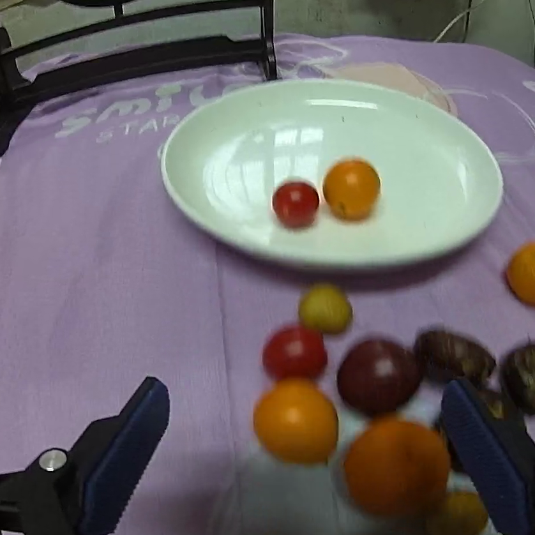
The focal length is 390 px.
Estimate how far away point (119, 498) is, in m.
0.071
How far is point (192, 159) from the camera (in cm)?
28.6
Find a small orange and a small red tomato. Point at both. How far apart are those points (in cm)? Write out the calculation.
Small orange: at (350, 189), depth: about 23.8 cm
Small red tomato: at (296, 203), depth: about 23.6 cm
Difference in the image plane: about 3.5 cm
Depth difference = 23.8 - 23.6 = 0.2 cm
Total distance = sqrt(difference in the image plane^2 + depth difference^2) = sqrt(3.5^2 + 0.2^2) = 3.5 cm
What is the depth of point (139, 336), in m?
0.201
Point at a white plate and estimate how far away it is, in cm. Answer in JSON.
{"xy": [438, 246], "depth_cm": 20.3}
